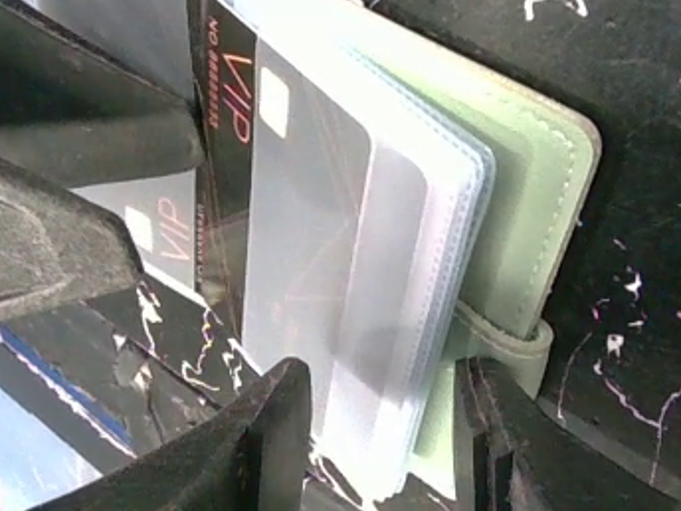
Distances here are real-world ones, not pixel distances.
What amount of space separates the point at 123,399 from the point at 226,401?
8.5 cm

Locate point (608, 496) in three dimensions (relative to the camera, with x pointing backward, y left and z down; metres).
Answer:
(-0.076, -0.027, 0.025)

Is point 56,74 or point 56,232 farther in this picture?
point 56,74

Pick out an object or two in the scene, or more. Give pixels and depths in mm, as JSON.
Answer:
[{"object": "card", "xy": [228, 129], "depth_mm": 163}, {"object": "holder", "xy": [545, 177], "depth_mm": 119}]

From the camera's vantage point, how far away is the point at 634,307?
0.124m

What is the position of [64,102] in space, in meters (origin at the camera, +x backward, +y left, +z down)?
(-0.173, 0.058, -0.032)

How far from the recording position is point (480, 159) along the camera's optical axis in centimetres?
11.7

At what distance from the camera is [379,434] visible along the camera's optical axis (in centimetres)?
16.0

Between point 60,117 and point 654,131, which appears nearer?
point 654,131

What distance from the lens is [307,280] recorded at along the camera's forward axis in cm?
16.1

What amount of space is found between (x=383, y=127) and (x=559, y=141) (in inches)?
1.11

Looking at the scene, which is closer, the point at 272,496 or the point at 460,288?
the point at 272,496

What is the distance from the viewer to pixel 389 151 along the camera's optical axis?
0.413 feet

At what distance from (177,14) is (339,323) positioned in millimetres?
70

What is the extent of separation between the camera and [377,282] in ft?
0.466

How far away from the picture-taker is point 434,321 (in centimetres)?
13.5

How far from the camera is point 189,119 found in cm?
17.3

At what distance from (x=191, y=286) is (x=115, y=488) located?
0.128 m
